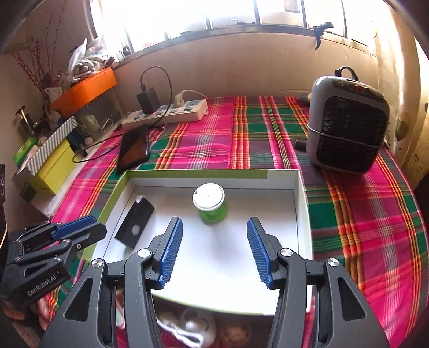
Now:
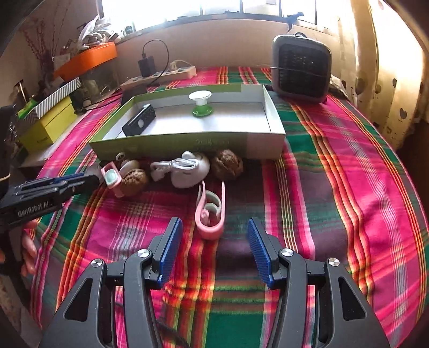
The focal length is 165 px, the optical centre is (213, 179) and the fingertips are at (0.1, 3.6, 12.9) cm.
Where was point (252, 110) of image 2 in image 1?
[280, 209]
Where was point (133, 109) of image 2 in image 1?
[128, 188]
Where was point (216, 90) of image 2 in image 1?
[234, 176]
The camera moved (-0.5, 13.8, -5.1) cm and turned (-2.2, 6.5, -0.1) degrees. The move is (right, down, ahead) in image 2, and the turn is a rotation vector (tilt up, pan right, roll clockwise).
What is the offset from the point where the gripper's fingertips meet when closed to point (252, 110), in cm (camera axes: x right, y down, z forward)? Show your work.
Match in image 1: (280, 209)
Lens distortion: too large to triangulate
Depth by eye ≈ 24.0 cm
Right of the camera ≈ 6.2 cm
Down from the camera ≈ -11.1 cm
From the fingertips = (right, down, depth) − fingertips = (6.2, -11.1, 24.0) − (0.1, 3.6, 12.9) = (6.1, -14.7, 11.1) cm
Is that point where the fingertips would close? no
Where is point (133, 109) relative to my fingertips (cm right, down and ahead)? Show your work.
Match in image 1: (128, 188)
Lens distortion: too large to triangulate
Depth by eye ≈ 26.7 cm
Right of the camera ≈ -15.3 cm
Down from the camera ≈ -13.4 cm
From the fingertips = (right, down, depth) − fingertips = (-15.3, -13.4, 26.7) − (0.1, 3.6, 12.9) = (-15.4, -17.0, 13.8) cm
Is that point where the fingertips would close? no
